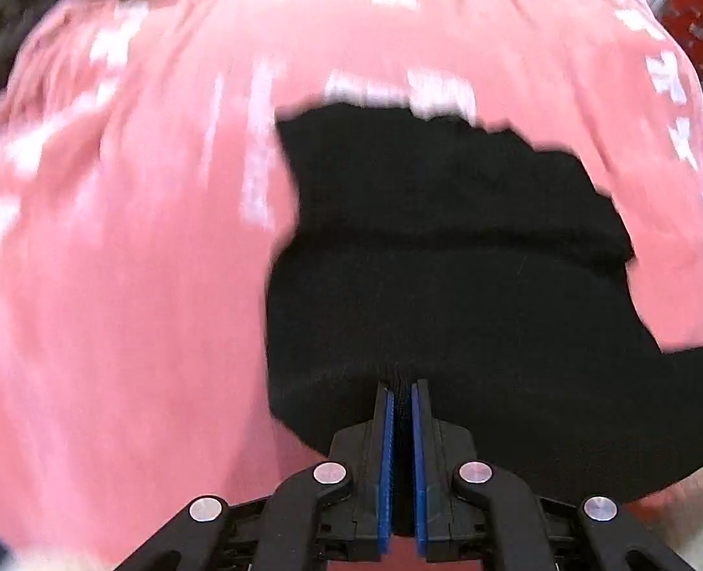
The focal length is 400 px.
What's the range from the camera to the point at <209, 556> in cm?
Answer:
5.1
Which one is closer to the lens, the black garment at <456, 275> or the point at <575, 164>, in this image?
Answer:
black garment at <456, 275>
Estimate the distance between the camera and the point at <67, 382>. Measure in cm.
Answer:
26.9
Do you think the pink blanket at <101, 275> or the point at <624, 63> is closer to the camera?
Answer:
pink blanket at <101, 275>
Estimate the distance between the camera and the point at <166, 368>. Measure in cm.
Answer:
28.3
